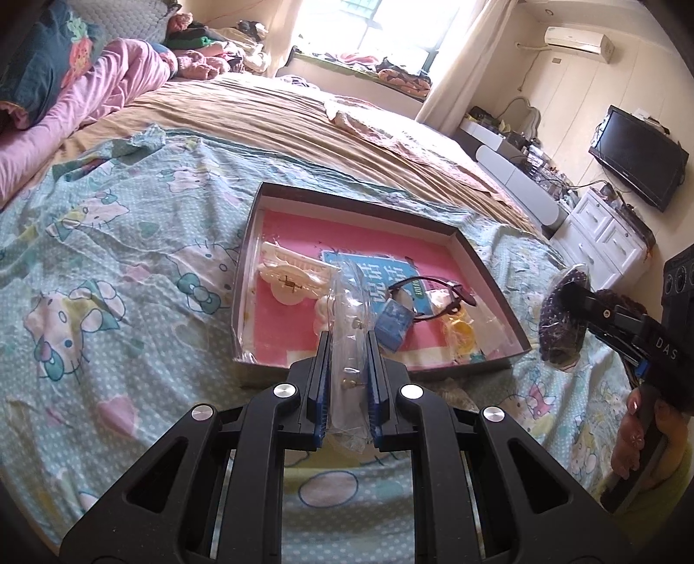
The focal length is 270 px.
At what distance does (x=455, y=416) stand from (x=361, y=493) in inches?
4.34

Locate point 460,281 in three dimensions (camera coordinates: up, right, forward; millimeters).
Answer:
(-6, 162, 356)

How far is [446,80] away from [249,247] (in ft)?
9.486

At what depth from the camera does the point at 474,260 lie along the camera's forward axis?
0.357 meters

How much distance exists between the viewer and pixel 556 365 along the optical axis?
133 millimetres

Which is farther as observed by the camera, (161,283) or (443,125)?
(443,125)

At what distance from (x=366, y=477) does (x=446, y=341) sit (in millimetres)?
160

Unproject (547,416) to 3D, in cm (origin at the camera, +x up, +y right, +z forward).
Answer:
(-16.2, 23.3, 21.2)

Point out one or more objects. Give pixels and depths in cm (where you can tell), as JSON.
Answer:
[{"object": "clear earring bag", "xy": [349, 313]}, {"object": "watch", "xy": [429, 295], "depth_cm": 29.5}, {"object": "box", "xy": [472, 256], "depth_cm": 36.1}]

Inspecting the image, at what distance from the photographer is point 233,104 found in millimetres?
660

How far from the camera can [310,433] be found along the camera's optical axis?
2.60 inches

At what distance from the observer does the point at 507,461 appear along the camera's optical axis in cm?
4.5

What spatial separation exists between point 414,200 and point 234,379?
44.9cm

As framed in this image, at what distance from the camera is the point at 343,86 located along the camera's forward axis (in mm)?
2225

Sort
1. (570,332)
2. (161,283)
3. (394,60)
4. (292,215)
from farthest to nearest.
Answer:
(394,60), (292,215), (161,283), (570,332)

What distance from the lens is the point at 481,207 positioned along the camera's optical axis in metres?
0.672

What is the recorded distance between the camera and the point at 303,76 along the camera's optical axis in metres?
2.113

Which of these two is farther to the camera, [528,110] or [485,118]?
[485,118]
